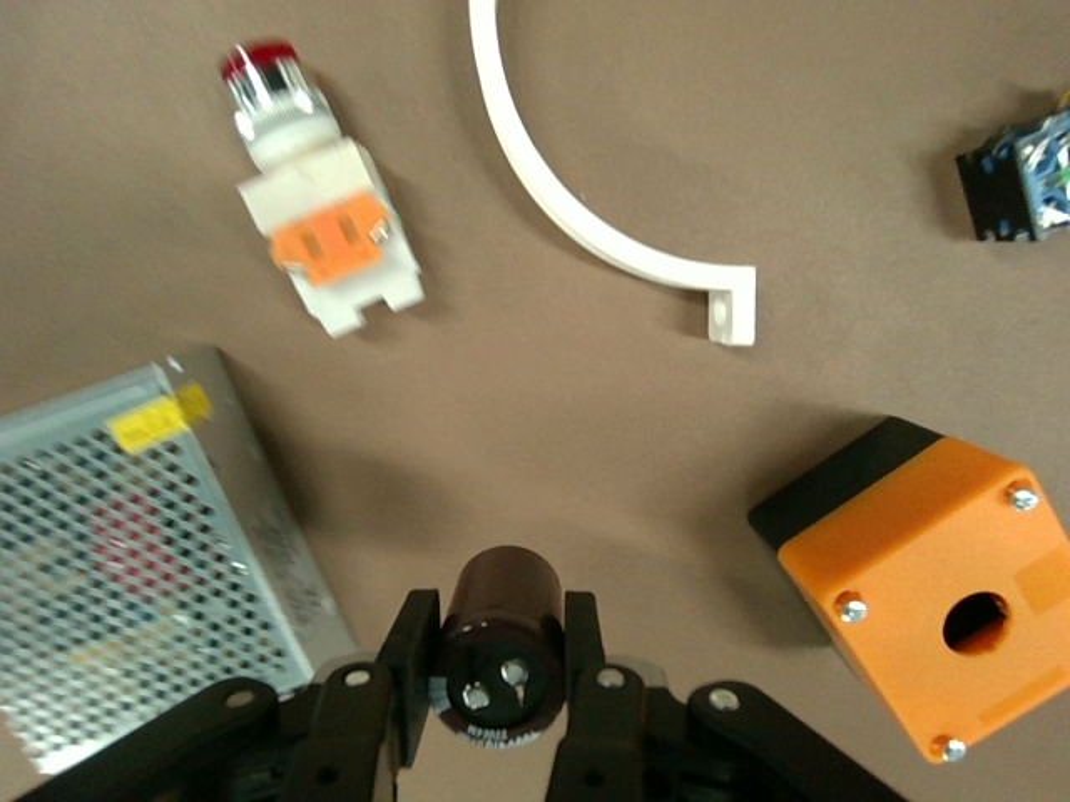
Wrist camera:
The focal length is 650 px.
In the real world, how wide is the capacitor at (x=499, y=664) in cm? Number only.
2.6
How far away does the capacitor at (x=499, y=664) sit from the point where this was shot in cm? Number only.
13.6
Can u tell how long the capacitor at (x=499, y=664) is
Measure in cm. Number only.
5.1
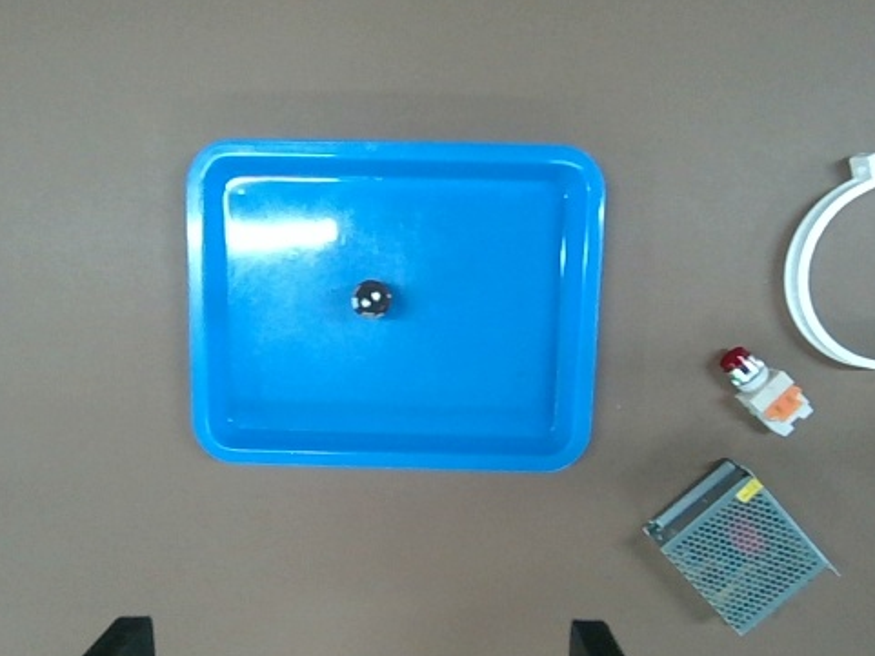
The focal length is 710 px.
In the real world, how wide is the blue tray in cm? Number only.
33.5
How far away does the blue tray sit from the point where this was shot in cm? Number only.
59.4
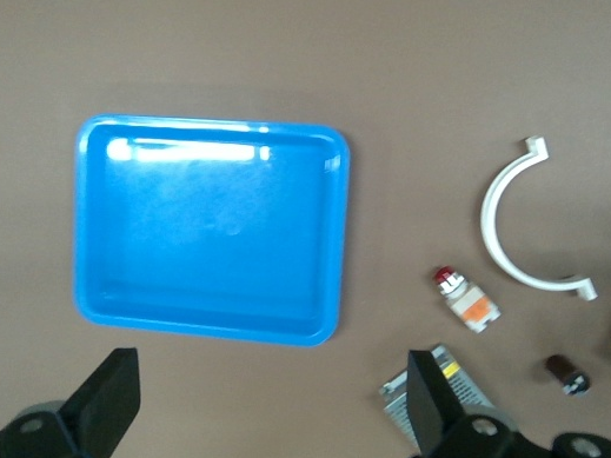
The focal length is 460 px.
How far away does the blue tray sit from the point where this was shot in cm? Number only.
58.0
